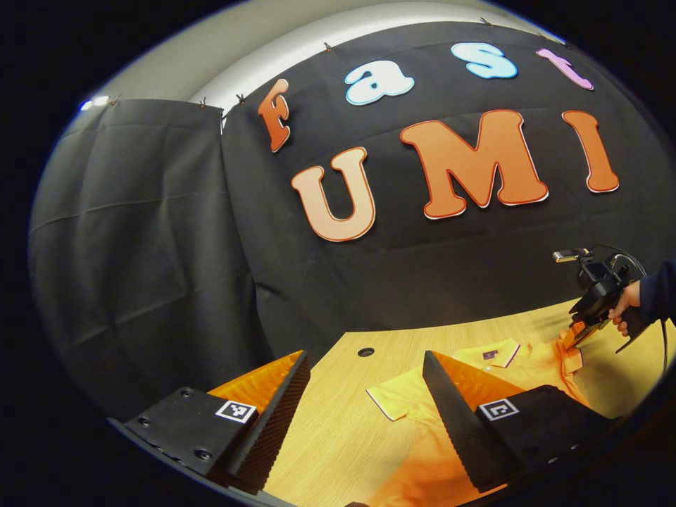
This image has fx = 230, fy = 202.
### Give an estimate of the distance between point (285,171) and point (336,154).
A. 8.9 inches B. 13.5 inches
A. 8.9 inches

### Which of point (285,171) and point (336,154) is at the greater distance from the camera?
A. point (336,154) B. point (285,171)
B. point (285,171)

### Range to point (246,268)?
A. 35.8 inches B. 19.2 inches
A. 35.8 inches

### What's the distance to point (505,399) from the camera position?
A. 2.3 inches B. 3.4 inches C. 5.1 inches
A. 2.3 inches

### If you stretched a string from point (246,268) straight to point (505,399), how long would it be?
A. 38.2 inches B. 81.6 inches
A. 38.2 inches

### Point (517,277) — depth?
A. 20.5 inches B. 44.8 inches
A. 20.5 inches

